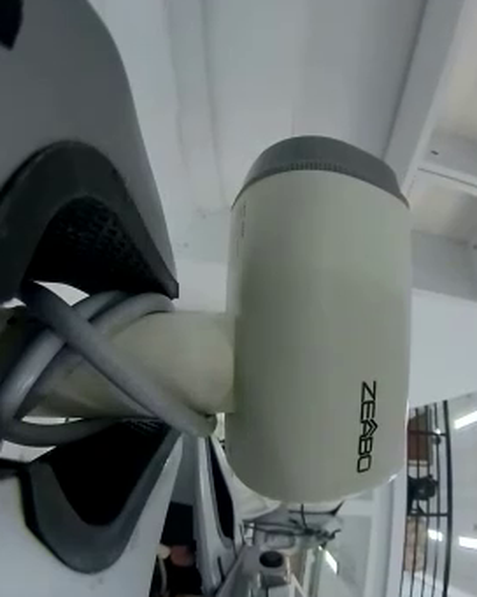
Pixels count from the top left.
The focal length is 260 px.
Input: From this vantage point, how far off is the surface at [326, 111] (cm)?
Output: 54.2 cm
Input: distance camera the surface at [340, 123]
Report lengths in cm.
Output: 55.1 cm
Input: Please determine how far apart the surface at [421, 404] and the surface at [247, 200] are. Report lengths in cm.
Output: 227.5 cm
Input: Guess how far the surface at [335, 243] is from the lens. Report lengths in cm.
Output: 7.4 cm
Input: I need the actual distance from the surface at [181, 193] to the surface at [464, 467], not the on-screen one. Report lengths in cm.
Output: 550.3 cm
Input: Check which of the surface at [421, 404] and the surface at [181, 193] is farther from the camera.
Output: the surface at [421, 404]
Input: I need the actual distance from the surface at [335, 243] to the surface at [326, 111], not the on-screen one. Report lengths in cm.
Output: 64.4 cm
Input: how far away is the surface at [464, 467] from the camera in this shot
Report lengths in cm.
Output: 289.1 cm
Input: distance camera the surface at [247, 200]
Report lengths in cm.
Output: 9.2 cm
